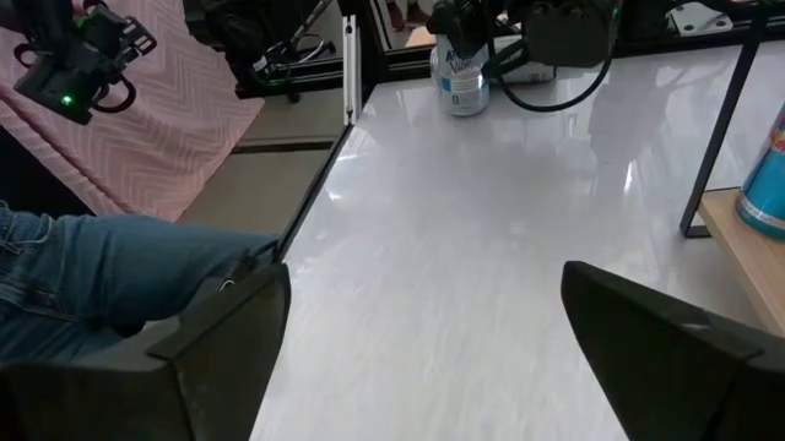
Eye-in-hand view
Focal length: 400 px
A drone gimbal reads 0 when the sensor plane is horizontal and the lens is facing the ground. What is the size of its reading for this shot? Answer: approx. 46°
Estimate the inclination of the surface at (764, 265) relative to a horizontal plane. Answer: approx. 4°
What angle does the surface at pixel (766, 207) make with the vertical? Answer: approx. 1°
